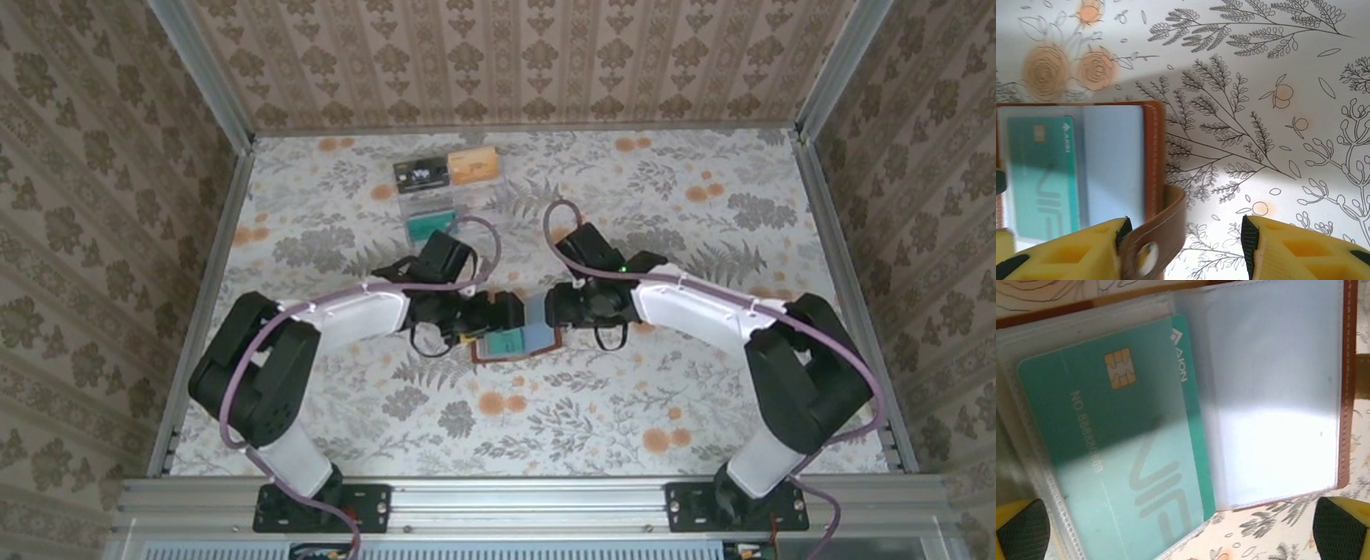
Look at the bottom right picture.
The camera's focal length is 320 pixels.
- the teal card at column 1122, row 469 offset from the fingertips along pointing direction: 1.4 centimeters.
- remaining stroke from the fingertips to the open card holder at column 1278, row 378: 4.7 centimeters.
- Cam view up-or-down from the tool axis for the open card holder at column 1278, row 378: Up.
- TCP lateral offset to the open card holder at column 1278, row 378: Right by 3.9 centimeters.
- left-right and up-down from the gripper axis to the teal card at column 1122, row 469: Left by 1.9 centimeters, then up by 0.4 centimeters.
